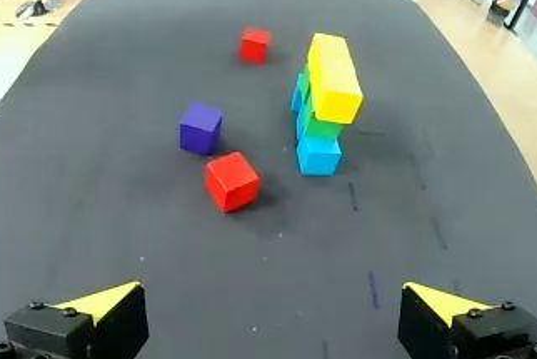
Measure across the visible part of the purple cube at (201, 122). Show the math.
Actual span ~ 4.3 cm
Edges: (195, 152), (206, 105)
Apparent span = sqrt((206 - 195)**2 + (152 - 105)**2) = 48 px
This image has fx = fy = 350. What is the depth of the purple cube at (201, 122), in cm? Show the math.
Depth = focal length * actual span / apparent span = 350 * 4.3 / 48 = 31.4 cm
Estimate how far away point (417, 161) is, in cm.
36.7
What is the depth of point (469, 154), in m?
0.398
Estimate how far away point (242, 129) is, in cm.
34.2
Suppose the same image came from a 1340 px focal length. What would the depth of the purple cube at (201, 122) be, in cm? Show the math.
Depth = focal length * actual span / apparent span = 1340 * 4.3 / 48 = 120.0 cm
